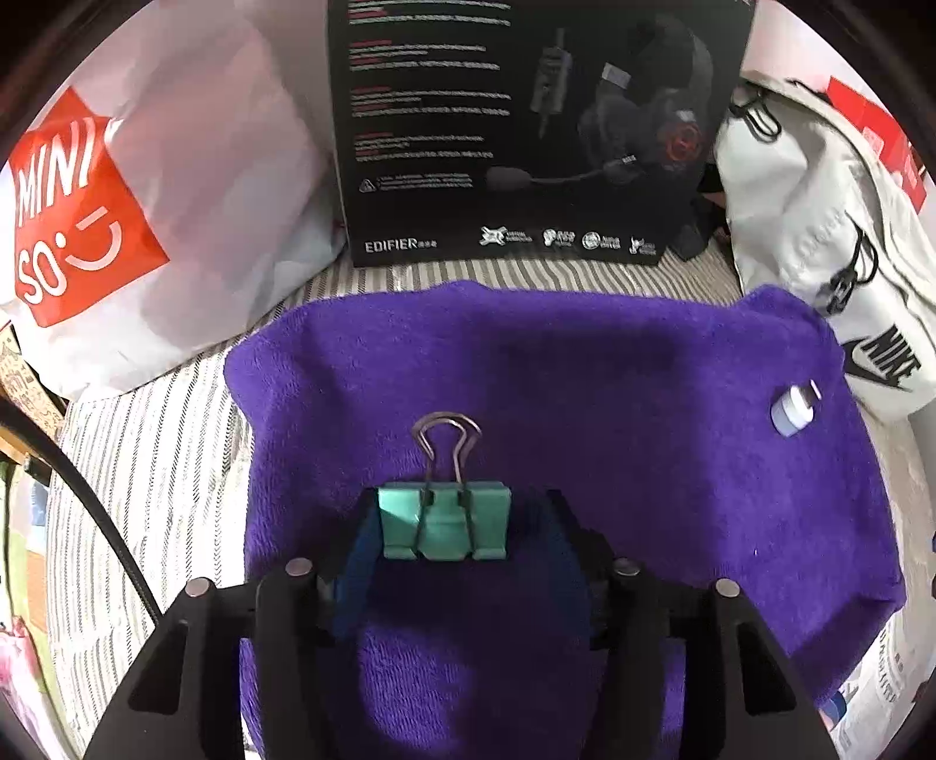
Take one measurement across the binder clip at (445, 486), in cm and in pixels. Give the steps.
Actual size ≈ 3.9 cm
Edge pixels: (382, 486), (505, 486)
Apparent size = 505 − 382 = 123 px
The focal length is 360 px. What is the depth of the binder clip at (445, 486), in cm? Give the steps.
Distance from the camera = focal length × actual size ÷ apparent size = 360 × 3.9 ÷ 123 = 11.4 cm
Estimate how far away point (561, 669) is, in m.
0.097
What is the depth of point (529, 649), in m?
0.101
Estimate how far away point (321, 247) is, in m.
0.174
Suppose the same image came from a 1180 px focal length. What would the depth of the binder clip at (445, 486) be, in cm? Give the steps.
Distance from the camera = focal length × actual size ÷ apparent size = 1180 × 3.9 ÷ 123 = 37.4 cm
